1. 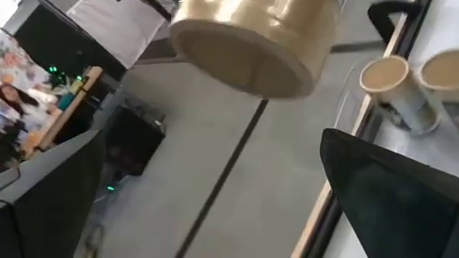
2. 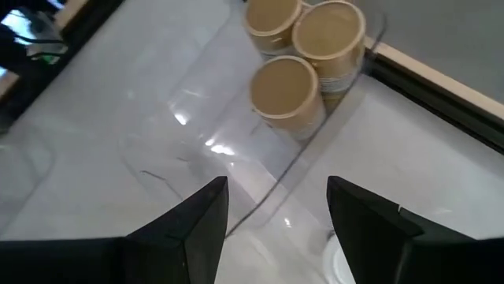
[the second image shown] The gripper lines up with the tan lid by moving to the right.
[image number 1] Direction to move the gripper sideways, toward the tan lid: right.
